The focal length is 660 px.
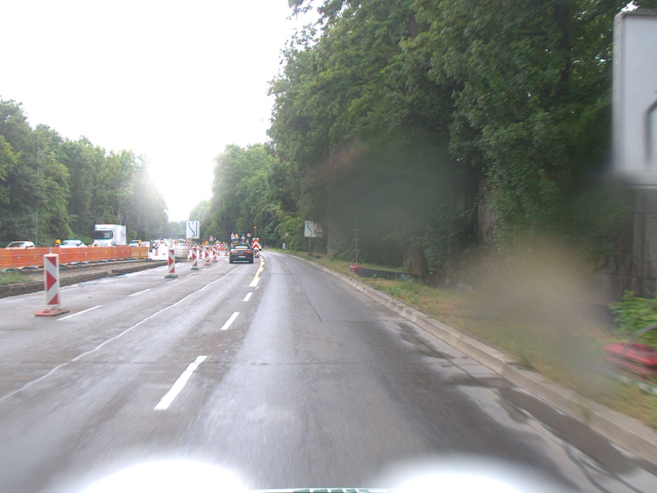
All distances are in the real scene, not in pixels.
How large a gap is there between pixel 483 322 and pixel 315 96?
764 inches

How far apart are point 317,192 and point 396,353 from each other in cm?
5581

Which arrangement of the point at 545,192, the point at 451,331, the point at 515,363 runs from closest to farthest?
the point at 515,363, the point at 451,331, the point at 545,192

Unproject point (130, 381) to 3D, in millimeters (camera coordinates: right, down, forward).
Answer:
(-2251, 1464, 7506)

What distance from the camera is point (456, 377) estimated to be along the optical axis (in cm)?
791

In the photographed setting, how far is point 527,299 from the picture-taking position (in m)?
18.0

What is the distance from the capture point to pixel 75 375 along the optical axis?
774cm

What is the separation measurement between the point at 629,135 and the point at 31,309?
13.0 m

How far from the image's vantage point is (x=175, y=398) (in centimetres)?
670

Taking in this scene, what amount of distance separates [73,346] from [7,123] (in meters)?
59.1

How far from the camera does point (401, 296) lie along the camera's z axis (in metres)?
17.5

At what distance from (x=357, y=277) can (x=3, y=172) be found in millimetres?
41480

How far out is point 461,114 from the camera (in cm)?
1825

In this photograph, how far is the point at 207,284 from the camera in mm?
24541

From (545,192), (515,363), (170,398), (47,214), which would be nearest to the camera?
(170,398)

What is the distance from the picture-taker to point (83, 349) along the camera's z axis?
974 centimetres

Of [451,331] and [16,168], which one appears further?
[16,168]

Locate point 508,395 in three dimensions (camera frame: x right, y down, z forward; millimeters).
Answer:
(1916, 1513, 7119)

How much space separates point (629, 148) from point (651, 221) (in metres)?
11.3

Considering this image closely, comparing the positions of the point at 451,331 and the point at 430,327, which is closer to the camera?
the point at 451,331

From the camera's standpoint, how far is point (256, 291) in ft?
70.1

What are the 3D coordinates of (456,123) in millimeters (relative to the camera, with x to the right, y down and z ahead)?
(3754, -3461, 19581)

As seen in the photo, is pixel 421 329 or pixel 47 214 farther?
pixel 47 214
